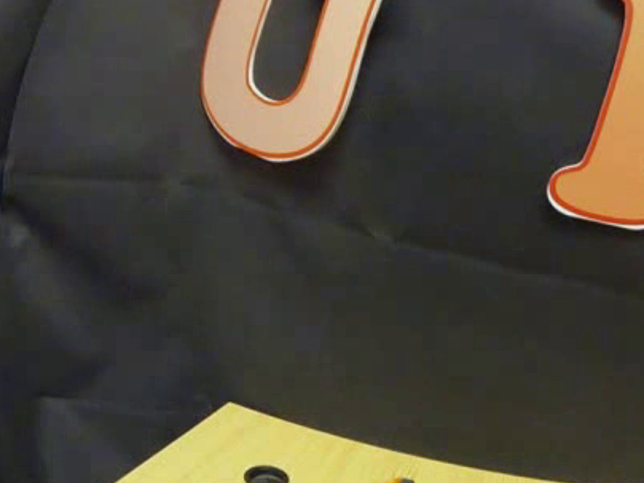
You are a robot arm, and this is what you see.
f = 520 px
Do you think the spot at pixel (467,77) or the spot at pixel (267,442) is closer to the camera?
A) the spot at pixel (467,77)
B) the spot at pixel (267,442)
A) the spot at pixel (467,77)
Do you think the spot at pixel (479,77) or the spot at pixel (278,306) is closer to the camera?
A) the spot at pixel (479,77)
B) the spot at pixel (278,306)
A) the spot at pixel (479,77)
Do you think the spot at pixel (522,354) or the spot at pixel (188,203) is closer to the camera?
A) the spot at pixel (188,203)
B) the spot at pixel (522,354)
B) the spot at pixel (522,354)
